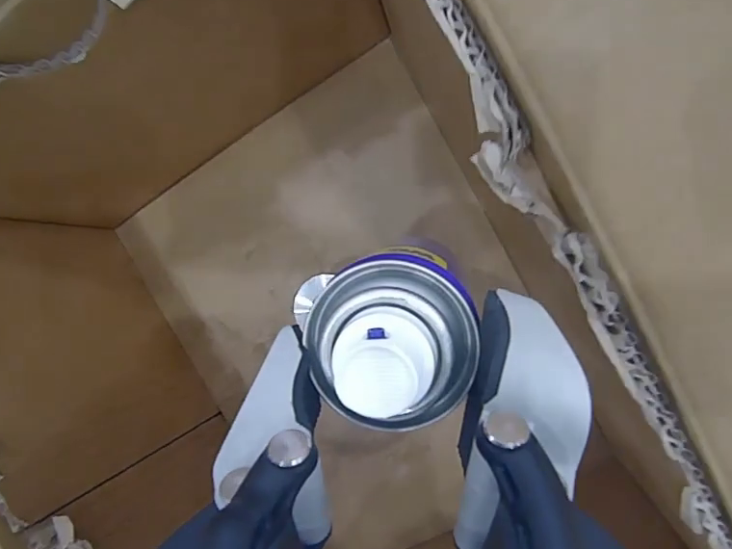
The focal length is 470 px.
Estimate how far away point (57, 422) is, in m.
0.212
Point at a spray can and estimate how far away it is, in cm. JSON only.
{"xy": [388, 328], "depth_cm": 10.0}
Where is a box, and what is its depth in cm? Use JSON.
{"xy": [457, 24], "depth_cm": 12.6}
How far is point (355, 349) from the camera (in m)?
0.101
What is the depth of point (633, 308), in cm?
12.7
